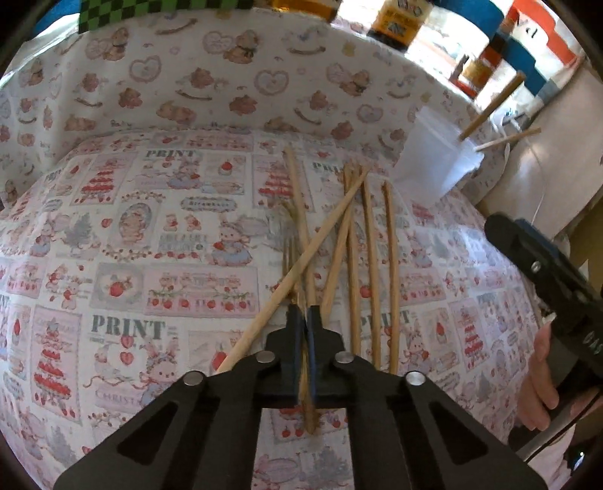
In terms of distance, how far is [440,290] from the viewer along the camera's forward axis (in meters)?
0.195

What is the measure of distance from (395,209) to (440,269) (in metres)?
0.083

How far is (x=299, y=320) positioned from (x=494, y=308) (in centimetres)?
27.3

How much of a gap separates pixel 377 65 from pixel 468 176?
0.305 metres

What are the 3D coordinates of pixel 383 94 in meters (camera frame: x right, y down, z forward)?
(0.103, -0.195, 0.224)

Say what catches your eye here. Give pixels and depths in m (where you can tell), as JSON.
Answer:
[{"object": "clear plastic cup", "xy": [433, 166]}, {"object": "golden fork", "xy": [290, 256], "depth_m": 0.166}]

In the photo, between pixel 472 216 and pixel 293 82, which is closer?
pixel 293 82

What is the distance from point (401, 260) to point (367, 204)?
64mm

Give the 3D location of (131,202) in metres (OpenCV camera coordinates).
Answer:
(-0.137, -0.040, 0.149)

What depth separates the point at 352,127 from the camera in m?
0.268

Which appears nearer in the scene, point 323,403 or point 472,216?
point 323,403

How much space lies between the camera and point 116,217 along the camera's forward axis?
138 mm

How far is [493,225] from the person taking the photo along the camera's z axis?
0.090 meters

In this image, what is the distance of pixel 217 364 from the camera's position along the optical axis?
0.113 meters

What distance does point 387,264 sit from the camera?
0.627 ft

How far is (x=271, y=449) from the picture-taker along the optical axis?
9.4 centimetres

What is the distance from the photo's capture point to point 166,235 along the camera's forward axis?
0.145 m

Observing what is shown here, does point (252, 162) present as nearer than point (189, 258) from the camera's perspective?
No
